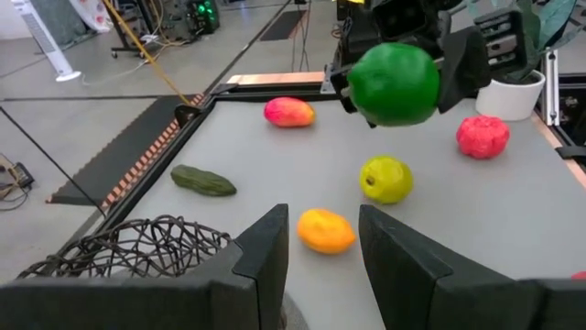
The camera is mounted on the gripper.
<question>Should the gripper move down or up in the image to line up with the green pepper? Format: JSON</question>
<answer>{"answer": "up"}</answer>
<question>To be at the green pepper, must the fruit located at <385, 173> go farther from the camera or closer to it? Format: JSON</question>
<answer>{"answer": "closer"}</answer>
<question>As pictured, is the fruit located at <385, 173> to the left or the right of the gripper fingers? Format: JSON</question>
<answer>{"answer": "right"}</answer>
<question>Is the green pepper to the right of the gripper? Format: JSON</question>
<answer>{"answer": true}</answer>
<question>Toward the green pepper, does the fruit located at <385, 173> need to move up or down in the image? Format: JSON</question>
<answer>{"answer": "up"}</answer>
